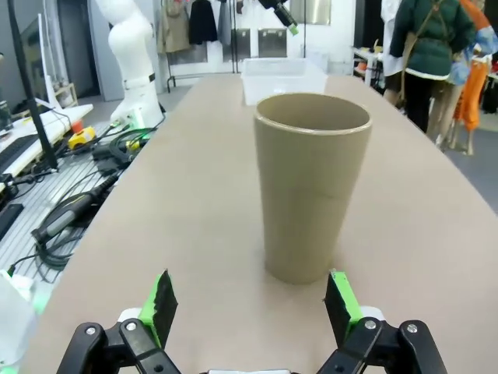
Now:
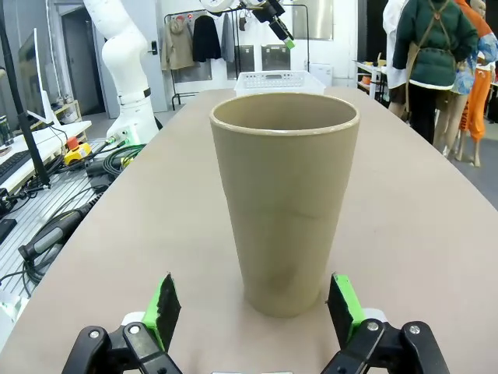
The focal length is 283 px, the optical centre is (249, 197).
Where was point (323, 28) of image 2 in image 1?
[320, 13]
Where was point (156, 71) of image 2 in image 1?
[154, 54]
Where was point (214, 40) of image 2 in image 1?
[210, 23]
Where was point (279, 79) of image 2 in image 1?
[280, 67]
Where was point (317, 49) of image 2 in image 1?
[314, 34]
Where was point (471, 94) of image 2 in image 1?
[466, 85]
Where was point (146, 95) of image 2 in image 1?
[151, 80]
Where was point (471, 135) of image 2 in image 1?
[465, 124]
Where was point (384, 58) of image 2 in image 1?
[380, 44]
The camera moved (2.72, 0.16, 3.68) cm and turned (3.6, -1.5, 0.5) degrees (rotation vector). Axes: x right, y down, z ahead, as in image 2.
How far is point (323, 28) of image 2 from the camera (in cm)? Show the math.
In image 1: (320, 13)
Lens distortion: too large to triangulate
Depth by eye ~ 330.5 cm
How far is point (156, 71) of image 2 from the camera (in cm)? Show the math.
In image 1: (154, 54)
Lens distortion: too large to triangulate
Depth by eye ~ 358.6 cm
